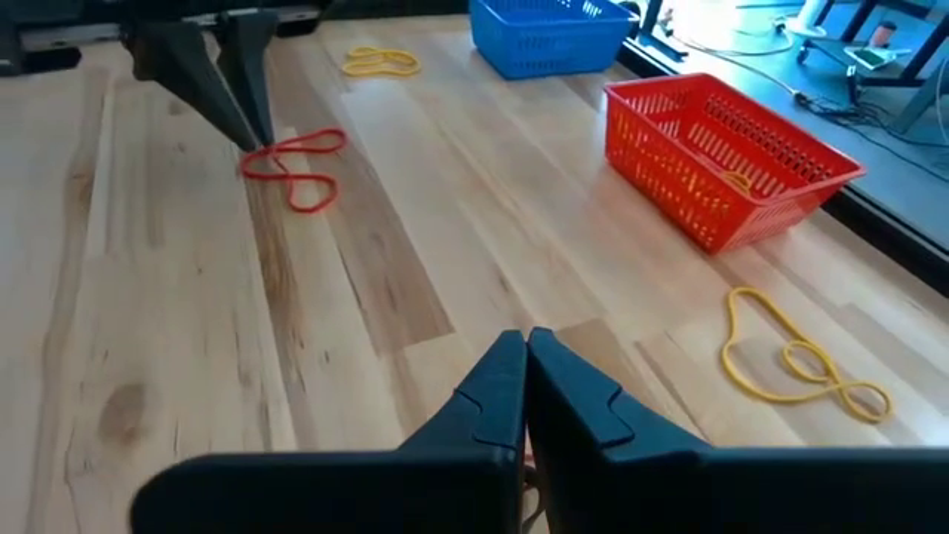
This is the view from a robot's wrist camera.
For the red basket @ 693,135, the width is 0.155 m.
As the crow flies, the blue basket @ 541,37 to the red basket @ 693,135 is 0.168 m.
